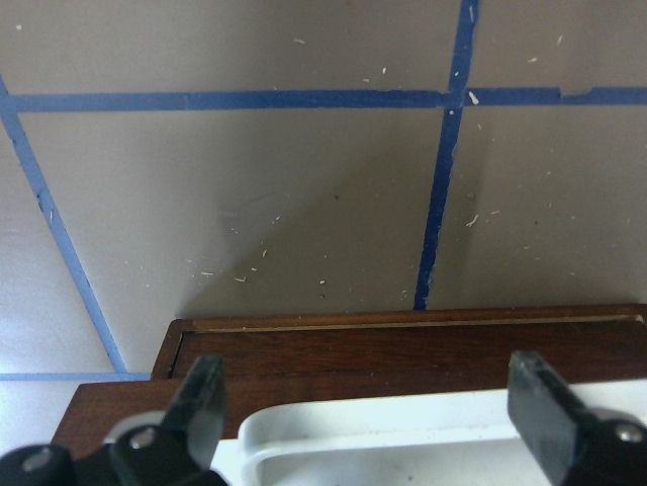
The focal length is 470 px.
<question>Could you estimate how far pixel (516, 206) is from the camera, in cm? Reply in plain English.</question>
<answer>Roughly 29 cm from the viewpoint.</answer>
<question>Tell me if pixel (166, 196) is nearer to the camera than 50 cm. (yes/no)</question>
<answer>yes</answer>
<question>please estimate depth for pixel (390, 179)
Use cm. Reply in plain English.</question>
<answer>Pixel (390, 179) sits about 28 cm away.</answer>
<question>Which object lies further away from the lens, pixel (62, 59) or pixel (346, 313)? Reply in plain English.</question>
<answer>It would be pixel (346, 313).</answer>
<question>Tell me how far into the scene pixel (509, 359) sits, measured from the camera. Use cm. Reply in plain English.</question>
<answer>It's 31 cm away.</answer>
